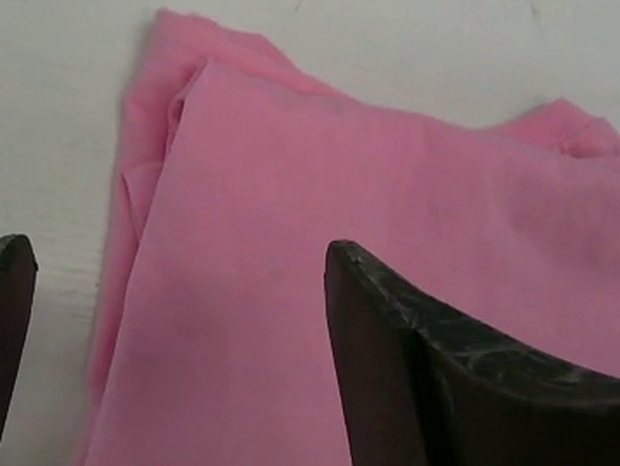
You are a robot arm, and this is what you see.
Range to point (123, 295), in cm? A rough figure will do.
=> About 24 cm.
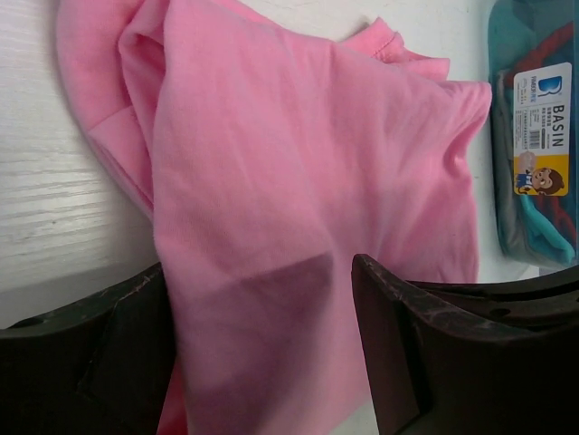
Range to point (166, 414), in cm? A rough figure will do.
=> About 14 cm.
